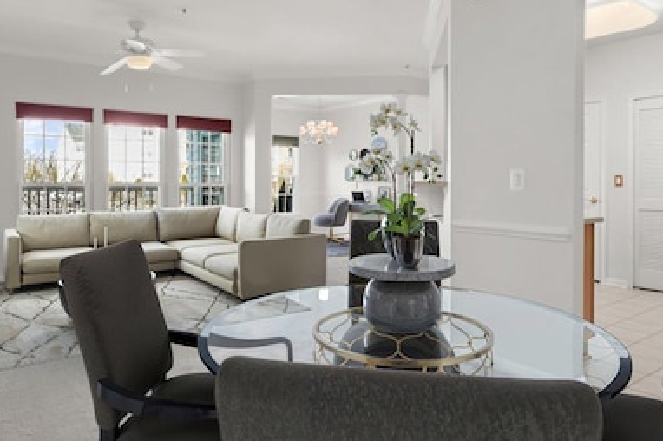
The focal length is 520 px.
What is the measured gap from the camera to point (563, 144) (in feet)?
8.98

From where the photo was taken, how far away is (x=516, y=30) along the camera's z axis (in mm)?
2882

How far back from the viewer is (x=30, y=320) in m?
4.30

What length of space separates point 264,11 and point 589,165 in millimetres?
3900

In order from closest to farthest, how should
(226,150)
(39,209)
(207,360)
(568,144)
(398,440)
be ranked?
(398,440)
(207,360)
(568,144)
(39,209)
(226,150)

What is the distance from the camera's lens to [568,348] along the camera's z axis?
5.43 feet

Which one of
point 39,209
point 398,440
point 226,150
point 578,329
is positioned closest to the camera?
point 398,440

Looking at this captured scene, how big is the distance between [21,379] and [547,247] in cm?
307

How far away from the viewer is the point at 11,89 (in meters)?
5.77

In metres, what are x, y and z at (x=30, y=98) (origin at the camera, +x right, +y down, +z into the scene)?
(-3.51, -1.44, 5.90)

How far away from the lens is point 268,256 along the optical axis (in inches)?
191

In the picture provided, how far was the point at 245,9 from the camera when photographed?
450 cm

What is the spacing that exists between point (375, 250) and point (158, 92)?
16.9 feet

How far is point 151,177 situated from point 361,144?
15.3 feet

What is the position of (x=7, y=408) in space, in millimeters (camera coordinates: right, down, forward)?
(-1641, 941, 2717)

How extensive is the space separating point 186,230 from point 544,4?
4.85 metres

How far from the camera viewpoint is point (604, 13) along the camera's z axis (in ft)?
14.5

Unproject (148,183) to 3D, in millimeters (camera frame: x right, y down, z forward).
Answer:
(-2477, -522, 6976)

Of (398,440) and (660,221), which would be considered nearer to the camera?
(398,440)

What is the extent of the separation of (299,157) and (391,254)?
947cm

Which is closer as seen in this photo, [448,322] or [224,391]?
[224,391]

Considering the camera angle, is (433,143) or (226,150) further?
(226,150)

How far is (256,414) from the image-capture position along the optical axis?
0.66 m
